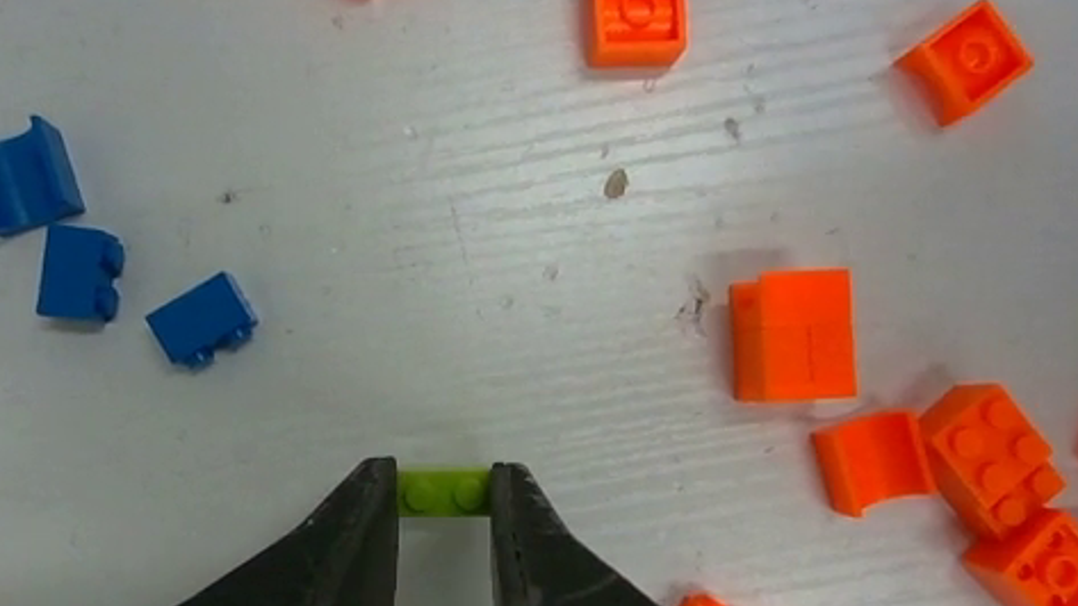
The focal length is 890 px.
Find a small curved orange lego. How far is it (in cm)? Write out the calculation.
Location: (869, 456)
Opposite edges: (823, 478), (921, 448)
Size in pixels = sqrt((921 - 823)^2 + (478 - 448)^2) = 102 px
Real size ≈ 1.8 cm
Distance = focal length * real size / size in pixels = 890 * 1.8 / 102 = 15.7 cm
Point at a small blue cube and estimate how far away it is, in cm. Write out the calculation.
Location: (210, 315)
Opposite edges: (164, 347), (244, 299)
Size in pixels = sqrt((244 - 164)^2 + (347 - 299)^2) = 93 px
Real size ≈ 1.6 cm
Distance = focal length * real size / size in pixels = 890 * 1.6 / 93 = 15.3 cm
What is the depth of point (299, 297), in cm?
16.0
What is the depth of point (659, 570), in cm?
16.4
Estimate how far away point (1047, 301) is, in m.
0.168
